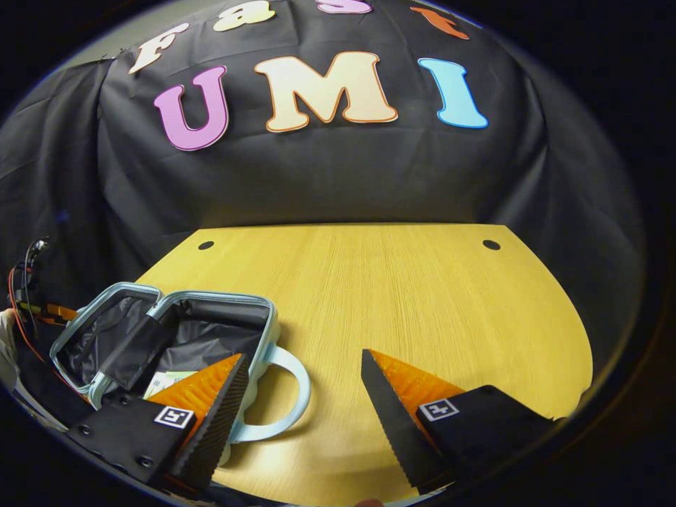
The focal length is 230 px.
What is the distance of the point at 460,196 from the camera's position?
66.7 cm

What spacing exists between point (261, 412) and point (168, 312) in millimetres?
273

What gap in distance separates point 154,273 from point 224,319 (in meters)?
0.405

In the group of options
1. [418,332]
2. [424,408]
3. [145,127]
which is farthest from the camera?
[145,127]

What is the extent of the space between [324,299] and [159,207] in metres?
0.734

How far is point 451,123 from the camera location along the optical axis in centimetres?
53.5

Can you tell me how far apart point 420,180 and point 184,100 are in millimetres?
802

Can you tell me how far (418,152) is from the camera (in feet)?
1.961

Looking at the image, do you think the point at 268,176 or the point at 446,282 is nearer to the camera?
the point at 446,282

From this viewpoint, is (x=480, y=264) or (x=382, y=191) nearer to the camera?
(x=480, y=264)

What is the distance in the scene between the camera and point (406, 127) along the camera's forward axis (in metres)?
0.558

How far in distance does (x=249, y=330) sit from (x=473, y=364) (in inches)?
15.00

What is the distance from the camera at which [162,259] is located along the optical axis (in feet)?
1.920

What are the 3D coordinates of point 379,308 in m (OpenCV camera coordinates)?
(0.079, 0.113, 0.405)

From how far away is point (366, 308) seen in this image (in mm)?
406

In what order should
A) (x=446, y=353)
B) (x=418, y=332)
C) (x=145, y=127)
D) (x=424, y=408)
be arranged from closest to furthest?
(x=424, y=408) < (x=446, y=353) < (x=418, y=332) < (x=145, y=127)

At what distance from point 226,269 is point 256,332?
25.0cm

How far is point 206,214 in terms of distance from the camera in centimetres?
68.2

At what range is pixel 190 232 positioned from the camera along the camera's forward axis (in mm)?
721

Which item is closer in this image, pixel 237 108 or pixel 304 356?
pixel 304 356

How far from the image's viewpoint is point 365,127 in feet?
1.828

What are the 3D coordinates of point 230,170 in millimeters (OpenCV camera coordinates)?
(-316, -295, 599)

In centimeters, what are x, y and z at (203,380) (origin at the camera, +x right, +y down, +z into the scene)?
(-7.2, 8.1, 9.2)
